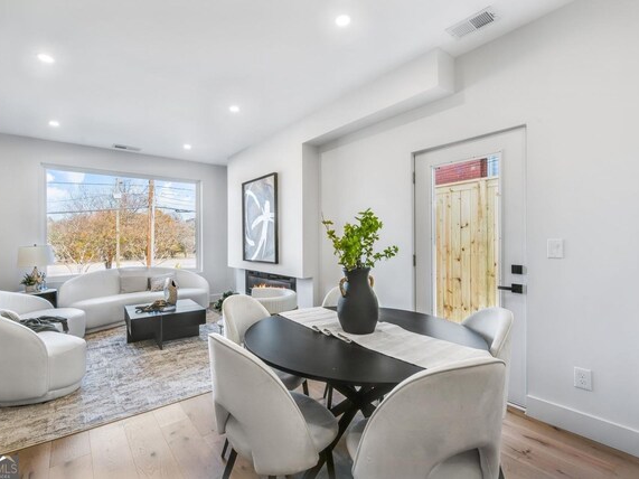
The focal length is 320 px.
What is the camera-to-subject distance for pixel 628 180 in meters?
1.93

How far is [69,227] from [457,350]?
5.63 metres

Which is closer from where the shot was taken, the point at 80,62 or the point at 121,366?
the point at 80,62

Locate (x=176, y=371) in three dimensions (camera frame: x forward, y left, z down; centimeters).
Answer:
(300, 137, 125)

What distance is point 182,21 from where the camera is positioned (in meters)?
2.17

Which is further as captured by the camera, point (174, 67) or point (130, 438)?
point (174, 67)

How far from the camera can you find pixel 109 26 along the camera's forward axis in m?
2.18

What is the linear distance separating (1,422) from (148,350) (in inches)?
56.2

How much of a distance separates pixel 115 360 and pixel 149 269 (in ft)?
7.11

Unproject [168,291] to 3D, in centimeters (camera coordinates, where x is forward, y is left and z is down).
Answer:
(393, 189, 65)

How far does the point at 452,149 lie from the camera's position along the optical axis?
9.02 feet

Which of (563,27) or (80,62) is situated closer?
(563,27)

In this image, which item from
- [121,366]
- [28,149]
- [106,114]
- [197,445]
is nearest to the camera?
[197,445]

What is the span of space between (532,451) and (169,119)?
4530 mm

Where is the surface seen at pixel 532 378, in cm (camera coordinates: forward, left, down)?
(230, -147, 97)

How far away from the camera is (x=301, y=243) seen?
3972mm

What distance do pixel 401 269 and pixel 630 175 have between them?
1687 millimetres

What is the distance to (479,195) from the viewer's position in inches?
102

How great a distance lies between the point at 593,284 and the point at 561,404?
0.81m

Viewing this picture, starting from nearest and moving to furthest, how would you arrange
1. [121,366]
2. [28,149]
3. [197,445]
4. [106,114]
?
[197,445] → [121,366] → [106,114] → [28,149]

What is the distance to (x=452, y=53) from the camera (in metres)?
2.62

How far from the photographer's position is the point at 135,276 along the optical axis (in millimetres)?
4853

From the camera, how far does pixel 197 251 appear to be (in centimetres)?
603
